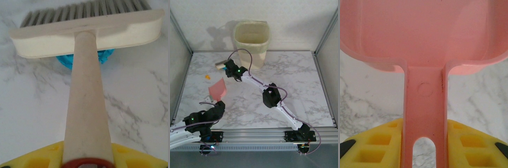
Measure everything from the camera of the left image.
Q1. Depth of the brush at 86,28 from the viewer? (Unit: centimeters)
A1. 14.9cm

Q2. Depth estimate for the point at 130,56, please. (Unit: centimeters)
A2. 18.0cm

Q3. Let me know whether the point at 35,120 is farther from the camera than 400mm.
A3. no

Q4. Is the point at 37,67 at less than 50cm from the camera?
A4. yes

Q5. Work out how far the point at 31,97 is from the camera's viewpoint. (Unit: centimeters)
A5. 18.7cm

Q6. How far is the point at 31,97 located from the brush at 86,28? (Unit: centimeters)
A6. 10.0cm

